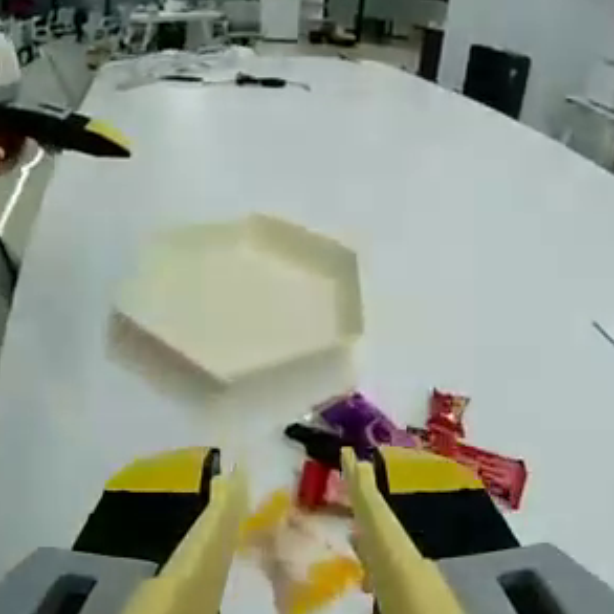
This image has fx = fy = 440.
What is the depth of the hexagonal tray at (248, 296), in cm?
38.9
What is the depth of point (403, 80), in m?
1.486
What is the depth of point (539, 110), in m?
2.470
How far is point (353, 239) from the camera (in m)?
0.507
